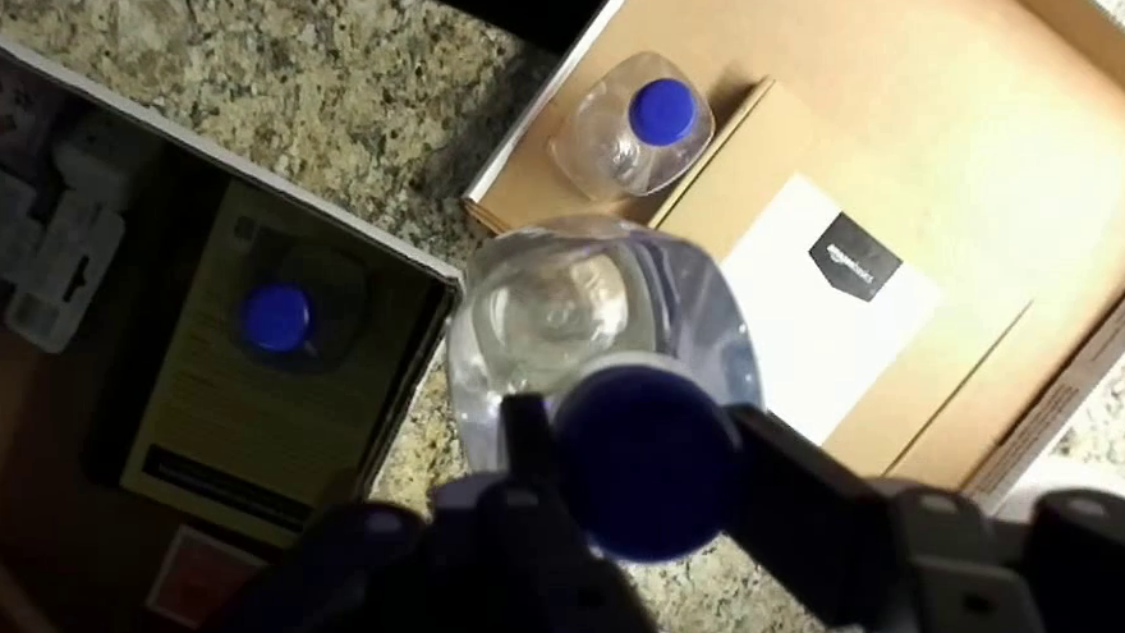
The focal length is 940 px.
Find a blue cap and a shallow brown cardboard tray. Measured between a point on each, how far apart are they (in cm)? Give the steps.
Blue cap: at (662, 113), depth ~ 43.5 cm
Shallow brown cardboard tray: at (1048, 155), depth ~ 61.8 cm
Difference in the image plane ~ 29.2 cm
Depth difference = 61.8 - 43.5 = 18.3 cm
Straight-line distance = sqrt(difference in the image plane**2 + depth difference**2) = sqrt(29.2**2 + 18.3**2) = 34.5 cm
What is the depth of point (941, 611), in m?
0.095
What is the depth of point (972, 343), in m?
0.611
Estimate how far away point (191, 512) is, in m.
0.604
